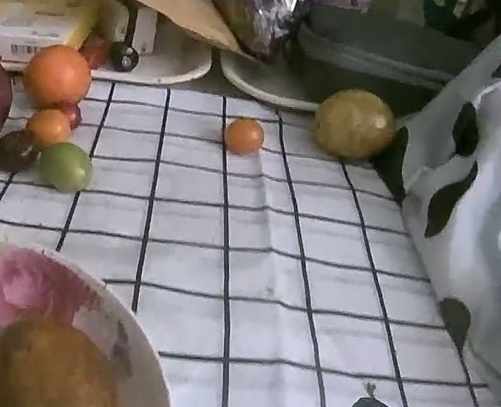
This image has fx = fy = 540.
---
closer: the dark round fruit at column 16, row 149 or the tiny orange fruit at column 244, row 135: the dark round fruit
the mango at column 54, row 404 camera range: 17.2 cm
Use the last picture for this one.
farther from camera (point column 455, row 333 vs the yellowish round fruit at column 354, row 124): the yellowish round fruit at column 354, row 124
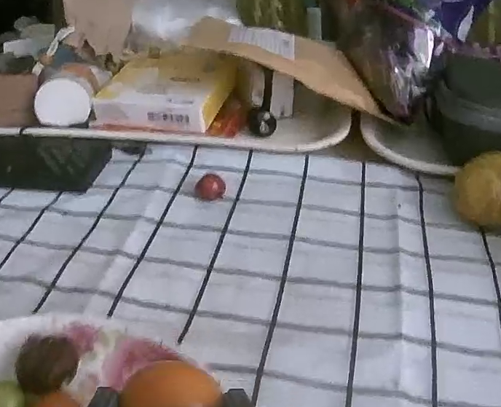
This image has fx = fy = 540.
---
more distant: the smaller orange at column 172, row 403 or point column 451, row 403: point column 451, row 403
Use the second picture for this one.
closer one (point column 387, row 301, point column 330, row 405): point column 330, row 405
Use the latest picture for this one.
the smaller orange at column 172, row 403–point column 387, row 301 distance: 21.2 cm
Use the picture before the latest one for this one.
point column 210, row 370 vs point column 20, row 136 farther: point column 20, row 136
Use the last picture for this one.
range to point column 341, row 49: 52.9 cm
